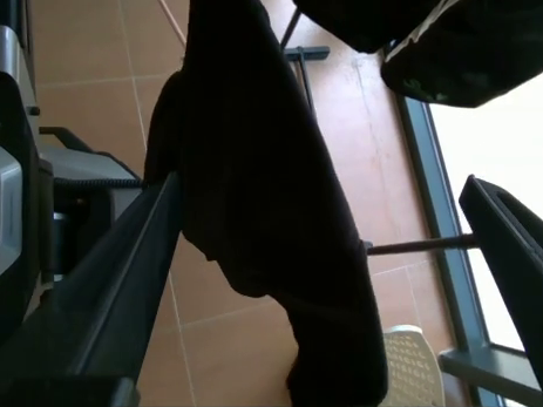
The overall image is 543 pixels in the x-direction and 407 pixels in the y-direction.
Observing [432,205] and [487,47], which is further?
[432,205]

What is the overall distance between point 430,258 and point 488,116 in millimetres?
598

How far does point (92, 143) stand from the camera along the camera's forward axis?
4.010 ft

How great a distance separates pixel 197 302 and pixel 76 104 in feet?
2.392

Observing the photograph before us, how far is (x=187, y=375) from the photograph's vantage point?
1192mm

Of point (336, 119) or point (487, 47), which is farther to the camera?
point (336, 119)

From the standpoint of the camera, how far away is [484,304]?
4.636ft

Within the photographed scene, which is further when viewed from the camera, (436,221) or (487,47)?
(436,221)

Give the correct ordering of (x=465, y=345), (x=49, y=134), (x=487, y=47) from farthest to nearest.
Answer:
(x=465, y=345) > (x=49, y=134) > (x=487, y=47)

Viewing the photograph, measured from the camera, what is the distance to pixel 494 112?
4.547ft

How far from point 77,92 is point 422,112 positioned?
1.253 meters

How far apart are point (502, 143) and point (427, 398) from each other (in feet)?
3.078

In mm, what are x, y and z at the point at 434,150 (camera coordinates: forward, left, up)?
(1485, -662, 214)

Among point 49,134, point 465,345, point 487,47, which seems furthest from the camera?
point 465,345

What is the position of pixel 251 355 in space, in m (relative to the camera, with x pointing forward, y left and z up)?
(1.240, 0.061, -0.499)

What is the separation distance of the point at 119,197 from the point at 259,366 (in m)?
0.702

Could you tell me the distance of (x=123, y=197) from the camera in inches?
38.24

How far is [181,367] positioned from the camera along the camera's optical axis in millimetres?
1192

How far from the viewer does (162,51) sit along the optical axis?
4.311 ft

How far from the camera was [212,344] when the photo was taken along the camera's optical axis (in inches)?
48.05

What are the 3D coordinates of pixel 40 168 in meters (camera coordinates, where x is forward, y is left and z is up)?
(0.479, 0.281, 0.043)

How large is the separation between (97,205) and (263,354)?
27.49 inches

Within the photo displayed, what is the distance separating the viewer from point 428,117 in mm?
1500
